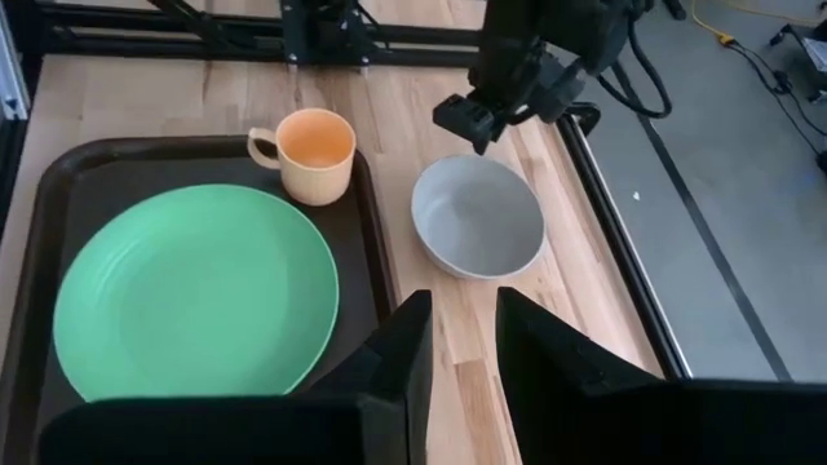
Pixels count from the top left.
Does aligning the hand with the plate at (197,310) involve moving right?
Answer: No.
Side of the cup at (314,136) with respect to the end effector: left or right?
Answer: Left.
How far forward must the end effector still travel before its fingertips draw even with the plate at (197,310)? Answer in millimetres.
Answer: 283 mm.
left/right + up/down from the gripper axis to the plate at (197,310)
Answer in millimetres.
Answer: 247 mm left / 173 mm down.
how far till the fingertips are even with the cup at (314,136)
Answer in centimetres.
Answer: 41.4 cm.
